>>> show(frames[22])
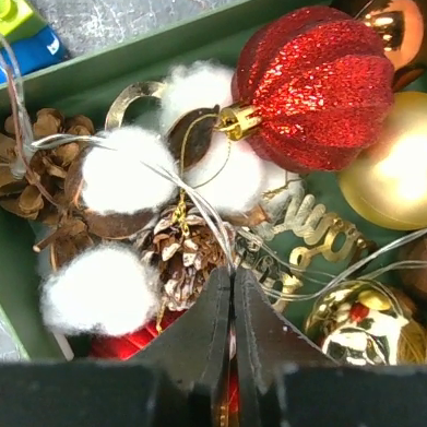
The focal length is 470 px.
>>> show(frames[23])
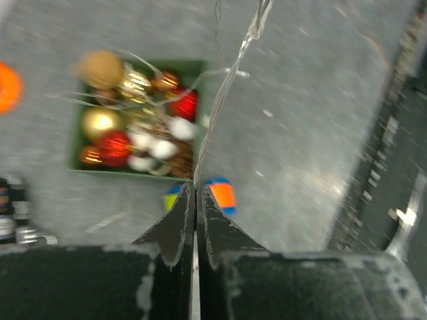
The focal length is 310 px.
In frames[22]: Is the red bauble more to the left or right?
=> Right.
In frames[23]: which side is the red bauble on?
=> Left.
